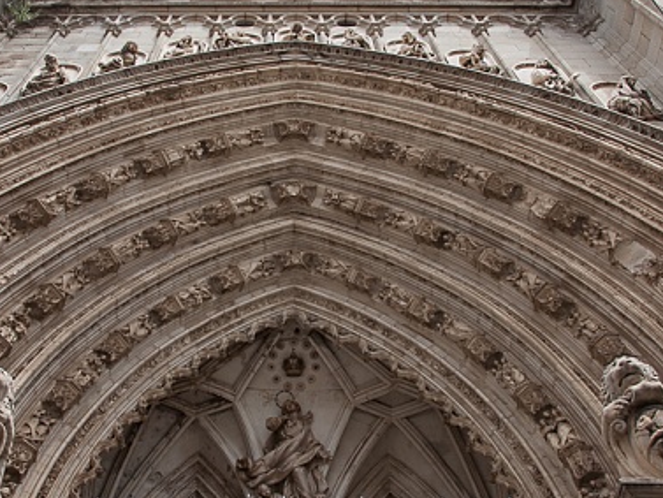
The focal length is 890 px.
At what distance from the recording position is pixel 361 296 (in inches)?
362

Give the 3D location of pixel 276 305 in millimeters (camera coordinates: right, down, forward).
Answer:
(-569, 586, 9294)

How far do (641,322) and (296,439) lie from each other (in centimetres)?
355

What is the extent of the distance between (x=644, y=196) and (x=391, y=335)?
2.65 m

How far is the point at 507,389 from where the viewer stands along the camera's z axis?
783 centimetres

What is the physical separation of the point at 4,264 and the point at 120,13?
224 inches

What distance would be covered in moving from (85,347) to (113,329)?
342mm

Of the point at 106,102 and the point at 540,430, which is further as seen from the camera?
the point at 106,102

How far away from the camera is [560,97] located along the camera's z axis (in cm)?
921

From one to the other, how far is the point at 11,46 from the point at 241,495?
6496 mm

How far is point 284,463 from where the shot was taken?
341 inches

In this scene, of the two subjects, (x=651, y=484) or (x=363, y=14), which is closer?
(x=651, y=484)

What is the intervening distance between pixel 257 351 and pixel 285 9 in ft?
17.1

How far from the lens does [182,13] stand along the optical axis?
1231 cm

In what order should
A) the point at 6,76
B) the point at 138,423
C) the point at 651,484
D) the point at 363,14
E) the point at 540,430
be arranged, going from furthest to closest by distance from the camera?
the point at 363,14 > the point at 6,76 > the point at 138,423 > the point at 540,430 > the point at 651,484

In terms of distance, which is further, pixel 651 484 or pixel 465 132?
pixel 465 132

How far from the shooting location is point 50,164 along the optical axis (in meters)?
8.55

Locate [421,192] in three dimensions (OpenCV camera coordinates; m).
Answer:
(0.92, -0.58, 9.23)

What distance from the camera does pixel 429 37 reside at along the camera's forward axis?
458 inches

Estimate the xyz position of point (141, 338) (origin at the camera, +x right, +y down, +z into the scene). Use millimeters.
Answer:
(-1783, 842, 8344)

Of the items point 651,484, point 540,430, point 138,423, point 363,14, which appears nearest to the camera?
point 651,484

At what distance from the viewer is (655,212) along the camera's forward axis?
7816 millimetres

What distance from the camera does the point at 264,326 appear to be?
30.0 feet
